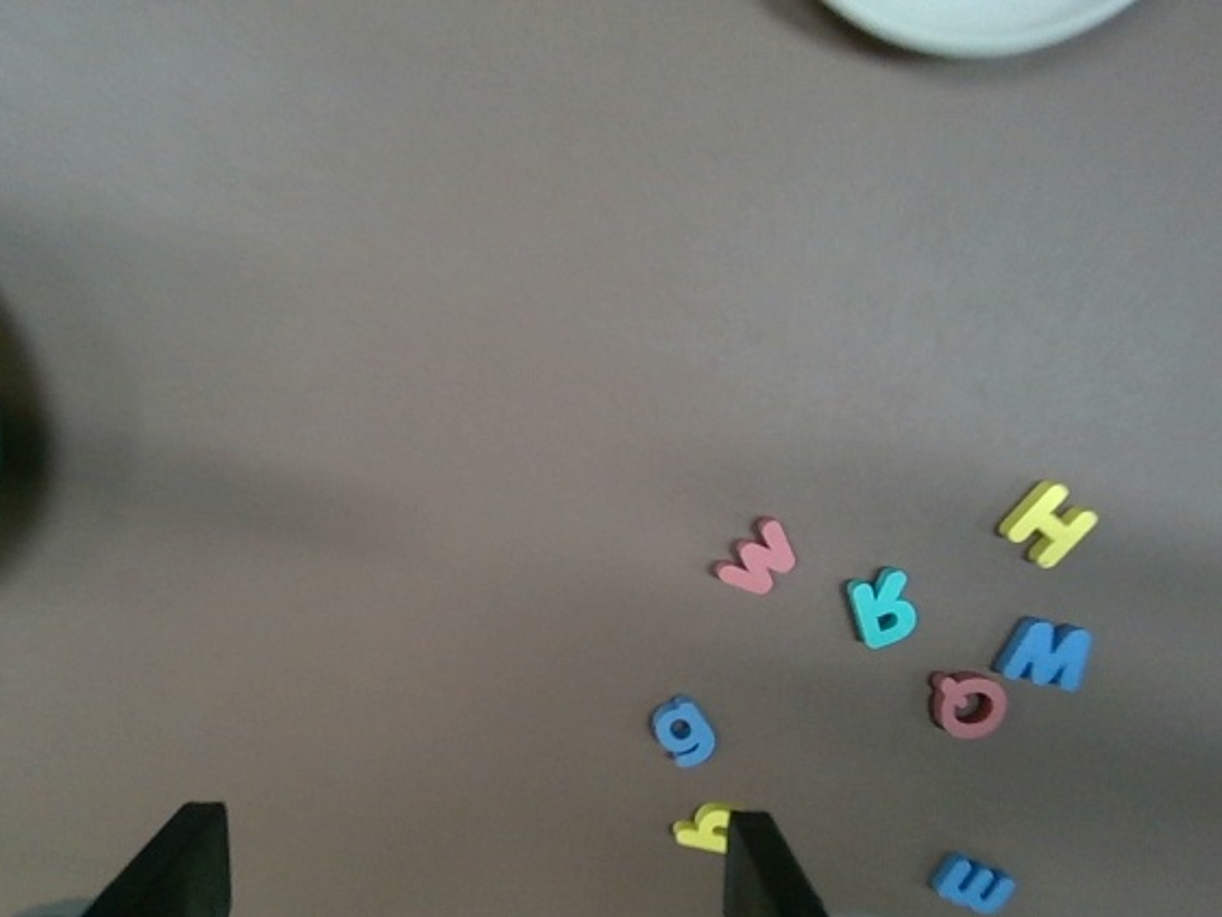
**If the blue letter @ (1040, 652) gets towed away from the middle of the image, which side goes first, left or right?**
Right.

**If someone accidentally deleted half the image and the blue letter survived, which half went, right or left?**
Left.

